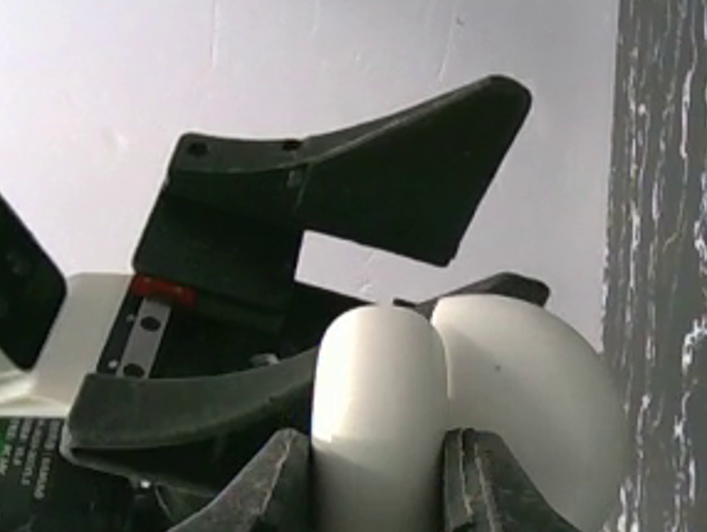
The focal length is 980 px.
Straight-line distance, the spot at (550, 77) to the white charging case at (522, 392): 0.69 m.
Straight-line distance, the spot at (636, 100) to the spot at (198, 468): 0.55 m.
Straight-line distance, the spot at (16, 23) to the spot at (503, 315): 0.75 m.
